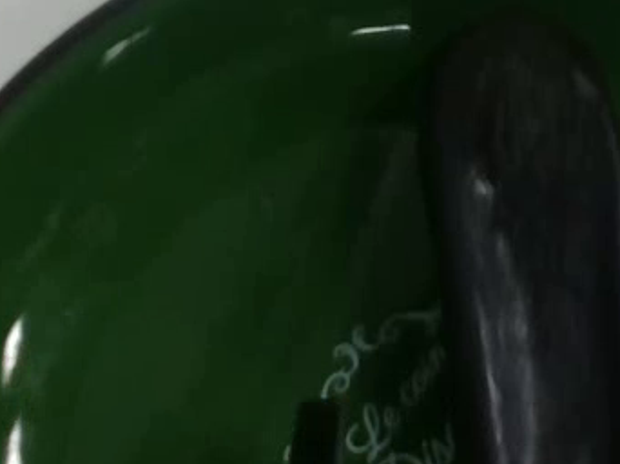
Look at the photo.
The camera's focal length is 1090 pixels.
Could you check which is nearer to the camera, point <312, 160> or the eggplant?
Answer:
The eggplant.
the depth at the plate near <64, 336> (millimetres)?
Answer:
234 mm.
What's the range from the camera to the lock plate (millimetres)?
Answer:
Not found.
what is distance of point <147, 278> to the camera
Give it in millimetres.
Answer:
237 mm.
